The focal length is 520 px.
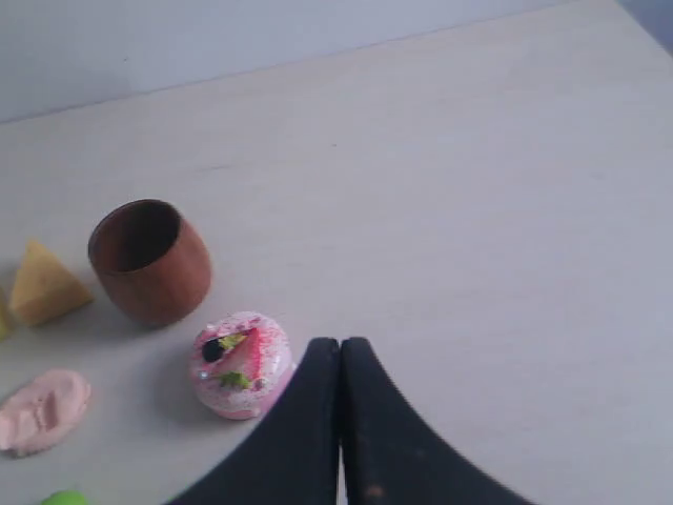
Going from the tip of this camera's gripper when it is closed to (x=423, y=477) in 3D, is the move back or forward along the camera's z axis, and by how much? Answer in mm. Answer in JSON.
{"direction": "back", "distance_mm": 54}

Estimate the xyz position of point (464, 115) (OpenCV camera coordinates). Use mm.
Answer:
(128, -116, 516)

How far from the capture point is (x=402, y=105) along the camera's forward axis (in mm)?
535

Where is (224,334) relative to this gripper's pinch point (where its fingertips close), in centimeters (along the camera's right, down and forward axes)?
(-7.4, 3.3, 21.8)

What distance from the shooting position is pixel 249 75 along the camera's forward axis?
23.29 inches

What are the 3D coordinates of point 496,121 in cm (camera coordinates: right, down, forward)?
(15.7, -10.8, 50.6)

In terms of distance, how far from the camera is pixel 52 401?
36.2 cm

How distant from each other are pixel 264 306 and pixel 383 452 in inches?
13.41

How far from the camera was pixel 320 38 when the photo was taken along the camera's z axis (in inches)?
22.71

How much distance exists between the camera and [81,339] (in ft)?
1.33

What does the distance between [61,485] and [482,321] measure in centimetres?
30.5

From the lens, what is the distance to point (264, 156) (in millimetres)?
510

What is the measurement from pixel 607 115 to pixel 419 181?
19.5 centimetres

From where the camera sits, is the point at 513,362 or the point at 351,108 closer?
the point at 513,362

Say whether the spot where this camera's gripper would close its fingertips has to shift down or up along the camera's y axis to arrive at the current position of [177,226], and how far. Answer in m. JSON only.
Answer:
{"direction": "up", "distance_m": 0.038}

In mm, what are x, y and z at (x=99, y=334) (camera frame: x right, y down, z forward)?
(-183, 79, 407)

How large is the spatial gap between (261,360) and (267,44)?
0.37 metres

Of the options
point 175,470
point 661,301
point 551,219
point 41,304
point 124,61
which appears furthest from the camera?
point 124,61

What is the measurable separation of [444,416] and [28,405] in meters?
0.28

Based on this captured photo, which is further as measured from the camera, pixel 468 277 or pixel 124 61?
pixel 124 61

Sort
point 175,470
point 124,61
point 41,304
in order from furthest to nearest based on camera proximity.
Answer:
1. point 124,61
2. point 41,304
3. point 175,470

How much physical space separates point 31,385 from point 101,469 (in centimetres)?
8.2

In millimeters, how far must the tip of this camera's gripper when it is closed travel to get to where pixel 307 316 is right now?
279

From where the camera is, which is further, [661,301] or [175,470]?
[661,301]

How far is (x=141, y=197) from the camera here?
1.619ft

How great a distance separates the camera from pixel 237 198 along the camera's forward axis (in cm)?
48.0

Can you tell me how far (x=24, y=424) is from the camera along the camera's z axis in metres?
0.36
